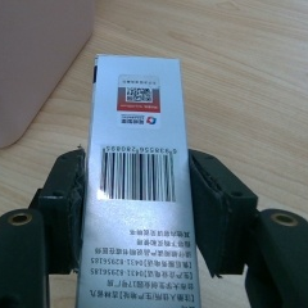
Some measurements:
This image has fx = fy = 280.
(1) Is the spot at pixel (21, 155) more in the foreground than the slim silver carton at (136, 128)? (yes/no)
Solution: No.
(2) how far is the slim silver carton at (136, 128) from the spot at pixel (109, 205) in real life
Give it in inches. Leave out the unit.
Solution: 1.2
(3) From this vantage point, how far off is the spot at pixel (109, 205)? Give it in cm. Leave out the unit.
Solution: 8.5
